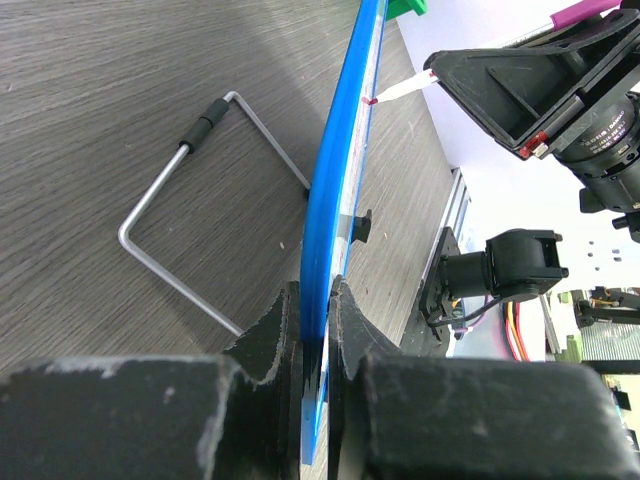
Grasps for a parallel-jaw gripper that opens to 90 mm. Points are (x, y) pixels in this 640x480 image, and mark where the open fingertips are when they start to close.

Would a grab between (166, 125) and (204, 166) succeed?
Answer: Yes

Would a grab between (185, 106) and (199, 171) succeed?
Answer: No

